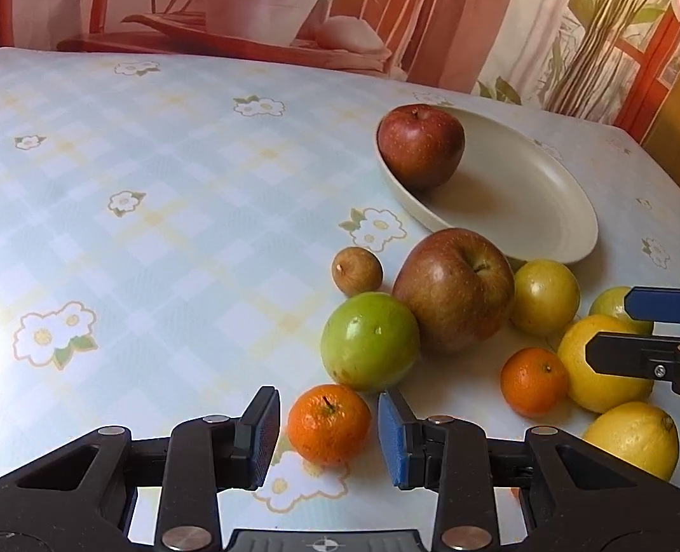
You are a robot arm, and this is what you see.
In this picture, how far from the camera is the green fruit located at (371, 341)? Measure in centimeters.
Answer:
~20.1 centimeters
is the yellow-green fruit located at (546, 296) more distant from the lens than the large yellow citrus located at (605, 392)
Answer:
Yes
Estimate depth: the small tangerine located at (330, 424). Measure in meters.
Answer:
~0.185 meters
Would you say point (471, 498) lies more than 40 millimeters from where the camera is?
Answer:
Yes
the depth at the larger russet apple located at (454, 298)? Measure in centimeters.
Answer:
~21.6 centimeters
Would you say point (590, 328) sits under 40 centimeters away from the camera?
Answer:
Yes
